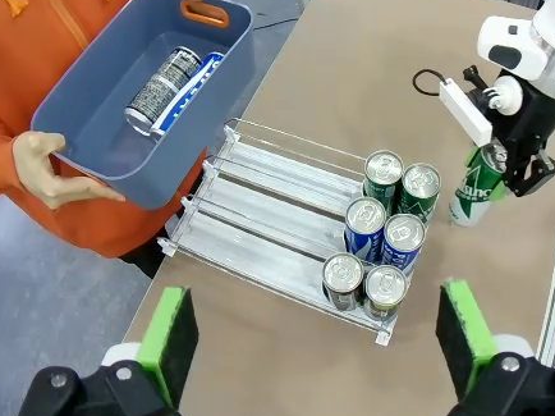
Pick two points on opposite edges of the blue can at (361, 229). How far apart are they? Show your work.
Physical span ≈ 4.8 cm
Endpoints: (345, 227), (383, 232)
Span in the image = sqrt((383 - 345)^2 + (232 - 227)^2) = 38 px
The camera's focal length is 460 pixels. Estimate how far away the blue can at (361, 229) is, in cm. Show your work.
Distance = focal length * physical span / span in the image = 460 * 4.8 / 38 = 58.1 cm
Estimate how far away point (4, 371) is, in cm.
138.4
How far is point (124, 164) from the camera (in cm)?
57.4
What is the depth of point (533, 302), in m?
0.62
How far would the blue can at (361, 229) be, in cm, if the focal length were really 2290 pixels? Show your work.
Distance = focal length * physical span / span in the image = 2290 * 4.8 / 38 = 289.3 cm
